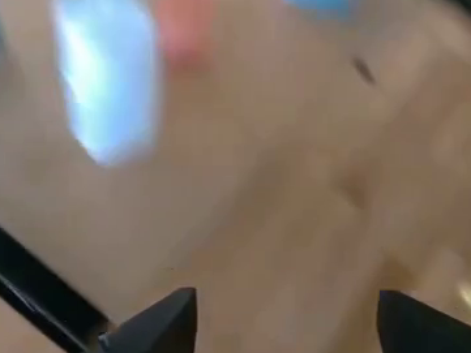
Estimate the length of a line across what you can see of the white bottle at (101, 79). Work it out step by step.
Actual size ≈ 3.6 cm
Edges: (63, 84), (158, 74)
Size in pixels = √((158 - 63)² + (84 - 74)²) = 96 px
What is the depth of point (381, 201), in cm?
40.4
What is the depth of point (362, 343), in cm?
34.2
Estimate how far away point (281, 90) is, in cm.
22.4
